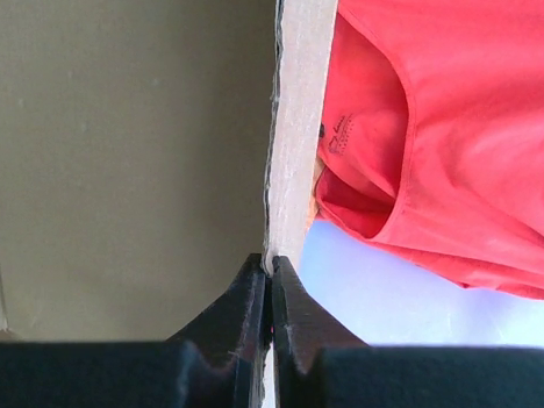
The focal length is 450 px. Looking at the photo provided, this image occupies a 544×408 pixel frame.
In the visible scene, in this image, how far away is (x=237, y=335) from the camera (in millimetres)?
83

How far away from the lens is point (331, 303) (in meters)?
0.667

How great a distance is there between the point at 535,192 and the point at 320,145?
0.806 feet

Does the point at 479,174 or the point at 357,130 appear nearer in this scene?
the point at 479,174

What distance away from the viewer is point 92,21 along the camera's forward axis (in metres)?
0.185

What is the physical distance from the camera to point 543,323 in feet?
1.828

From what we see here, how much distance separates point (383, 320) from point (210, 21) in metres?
0.551

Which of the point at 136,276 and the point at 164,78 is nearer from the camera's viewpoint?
the point at 164,78

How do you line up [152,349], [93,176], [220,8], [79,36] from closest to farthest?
1. [152,349]
2. [220,8]
3. [79,36]
4. [93,176]

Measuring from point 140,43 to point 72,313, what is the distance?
0.153 meters

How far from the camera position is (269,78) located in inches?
6.30

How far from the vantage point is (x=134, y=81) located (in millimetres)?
185

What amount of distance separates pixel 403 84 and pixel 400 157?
8.4cm

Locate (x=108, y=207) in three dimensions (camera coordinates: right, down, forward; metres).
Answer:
(-0.076, 0.002, 0.211)

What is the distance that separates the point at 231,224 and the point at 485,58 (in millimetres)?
355

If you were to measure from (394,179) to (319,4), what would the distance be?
42.2 centimetres

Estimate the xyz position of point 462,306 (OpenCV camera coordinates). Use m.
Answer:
(0.255, 0.137, 0.603)

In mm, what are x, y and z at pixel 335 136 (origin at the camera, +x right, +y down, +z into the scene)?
(77, -82, 550)

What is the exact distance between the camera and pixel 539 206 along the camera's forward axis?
457mm

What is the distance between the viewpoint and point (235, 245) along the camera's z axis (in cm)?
18.9

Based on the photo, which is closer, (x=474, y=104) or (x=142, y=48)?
(x=142, y=48)

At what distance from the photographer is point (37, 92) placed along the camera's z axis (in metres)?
0.207

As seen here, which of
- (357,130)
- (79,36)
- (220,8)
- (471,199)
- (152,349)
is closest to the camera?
(152,349)
